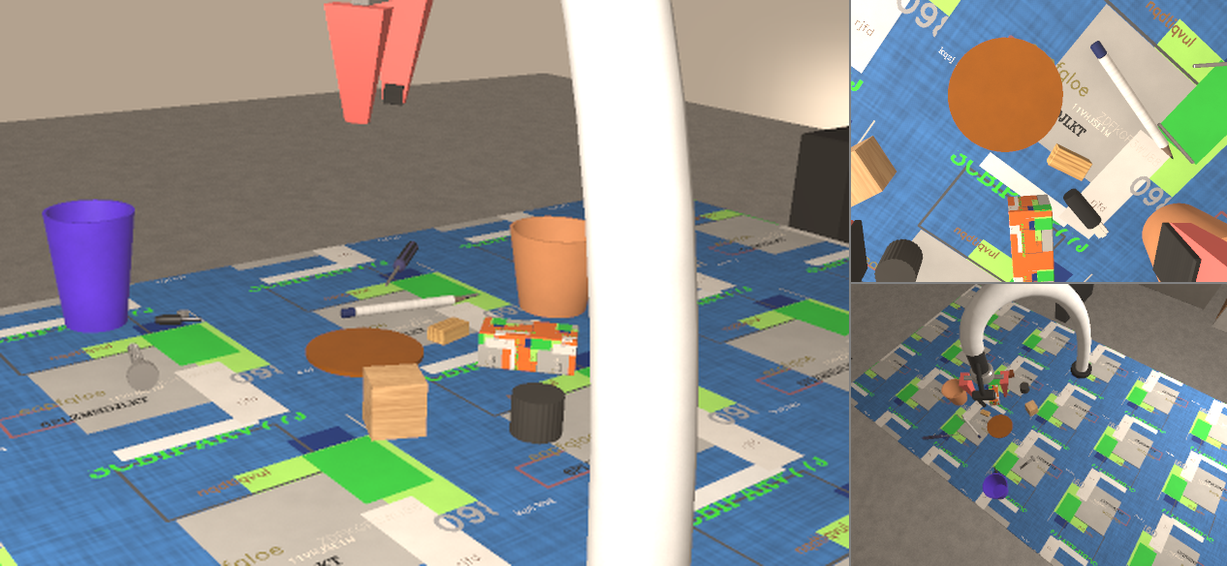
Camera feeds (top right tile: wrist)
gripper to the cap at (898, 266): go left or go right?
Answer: For the cap at (898, 266), it's left.
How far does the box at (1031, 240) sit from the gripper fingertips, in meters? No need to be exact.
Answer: I'd put it at 0.21 meters.
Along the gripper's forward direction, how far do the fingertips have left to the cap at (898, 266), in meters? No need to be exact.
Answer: 0.17 meters.
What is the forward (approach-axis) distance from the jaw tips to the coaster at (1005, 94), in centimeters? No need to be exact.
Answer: Still 20 centimeters.
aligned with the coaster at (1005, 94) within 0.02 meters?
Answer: Yep
